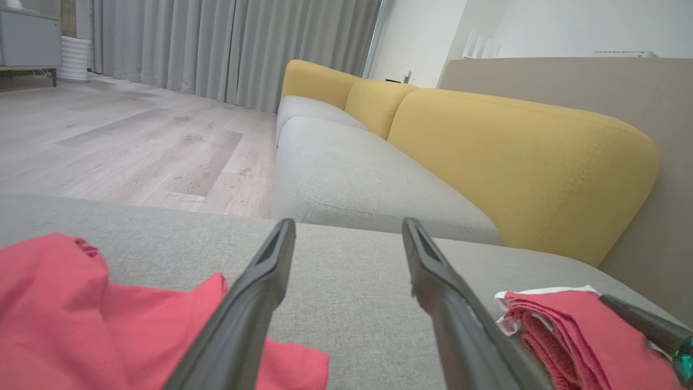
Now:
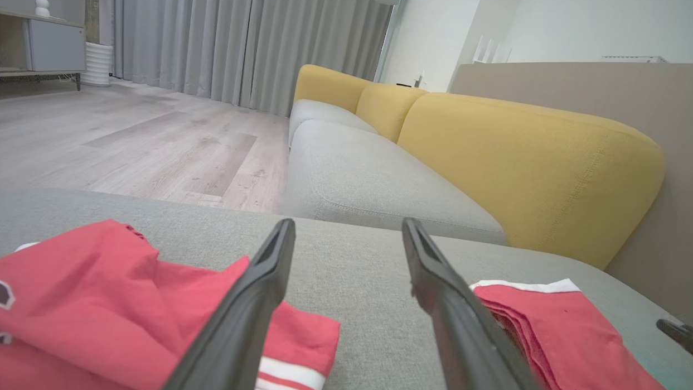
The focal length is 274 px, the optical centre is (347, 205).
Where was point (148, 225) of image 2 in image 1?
[108, 235]
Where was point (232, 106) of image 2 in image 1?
[217, 103]
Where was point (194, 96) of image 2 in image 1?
[177, 92]
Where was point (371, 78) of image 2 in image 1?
[360, 74]
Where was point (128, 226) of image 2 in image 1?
[78, 240]
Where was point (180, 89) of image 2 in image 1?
[163, 85]
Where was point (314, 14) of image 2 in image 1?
[301, 8]
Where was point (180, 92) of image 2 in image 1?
[163, 88]
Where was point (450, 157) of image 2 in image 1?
[442, 153]
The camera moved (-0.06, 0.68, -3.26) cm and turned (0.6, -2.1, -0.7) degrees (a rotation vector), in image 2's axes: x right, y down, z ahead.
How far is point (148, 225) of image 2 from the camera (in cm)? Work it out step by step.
Same point in image 1: (108, 235)
Lens distortion: too large to triangulate
Depth ≈ 29.2 cm
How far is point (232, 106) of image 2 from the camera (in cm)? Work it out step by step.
Same point in image 1: (217, 103)
Lens distortion: small
With the camera's turn undone = (217, 103) rotated by (-0.6, 2.1, 0.7) degrees = (231, 106)
Parallax in x = 231 − 232 = -1 px, too small to triangulate
Depth ≈ 301.5 cm
